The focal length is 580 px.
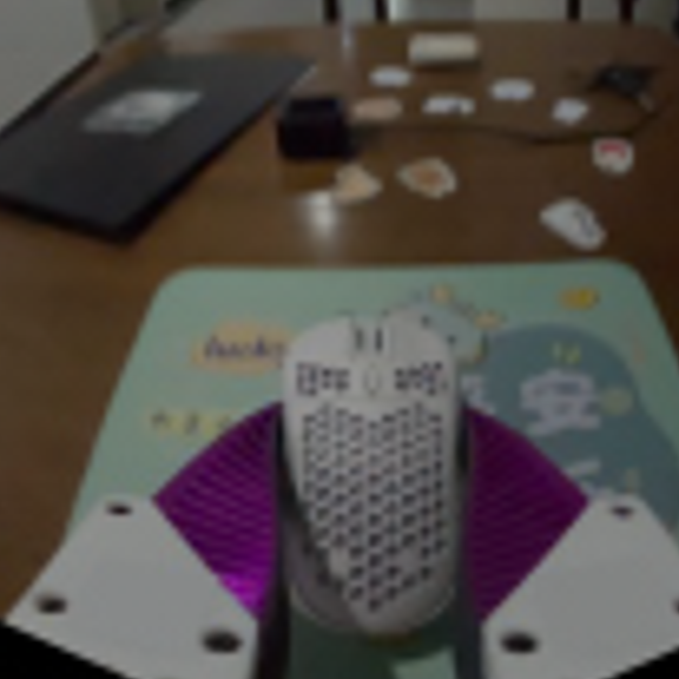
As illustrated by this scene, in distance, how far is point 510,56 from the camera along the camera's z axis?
0.53 m

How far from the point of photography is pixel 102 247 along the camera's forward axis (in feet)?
1.17

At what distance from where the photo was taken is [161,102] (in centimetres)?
48.6

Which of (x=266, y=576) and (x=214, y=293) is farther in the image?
(x=214, y=293)

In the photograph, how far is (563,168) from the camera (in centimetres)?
37.2

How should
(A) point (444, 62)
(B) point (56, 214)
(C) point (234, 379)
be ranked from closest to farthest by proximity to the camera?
1. (C) point (234, 379)
2. (B) point (56, 214)
3. (A) point (444, 62)

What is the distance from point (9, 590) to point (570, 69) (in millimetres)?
603

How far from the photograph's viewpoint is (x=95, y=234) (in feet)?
1.21

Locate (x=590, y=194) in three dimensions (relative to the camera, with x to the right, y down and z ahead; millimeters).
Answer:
(166, -90, 348)

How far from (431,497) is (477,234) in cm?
22.5

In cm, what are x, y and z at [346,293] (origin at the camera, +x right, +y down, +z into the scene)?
(0.3, -2.4, 30.7)

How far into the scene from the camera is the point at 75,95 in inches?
20.80

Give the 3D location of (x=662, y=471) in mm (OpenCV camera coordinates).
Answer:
(131, 63, 211)

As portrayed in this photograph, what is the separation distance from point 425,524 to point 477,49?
54.9cm

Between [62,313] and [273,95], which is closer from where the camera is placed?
[62,313]

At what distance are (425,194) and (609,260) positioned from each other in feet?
0.42

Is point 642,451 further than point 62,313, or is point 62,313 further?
point 62,313

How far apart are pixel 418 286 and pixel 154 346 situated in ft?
0.47

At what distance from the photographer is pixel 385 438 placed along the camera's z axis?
14.5 centimetres

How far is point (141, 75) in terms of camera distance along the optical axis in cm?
55.1

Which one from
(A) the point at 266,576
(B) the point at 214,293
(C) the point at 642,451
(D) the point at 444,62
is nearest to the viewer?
(A) the point at 266,576

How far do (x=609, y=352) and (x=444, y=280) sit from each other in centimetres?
9.7

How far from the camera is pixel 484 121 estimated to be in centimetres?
42.8
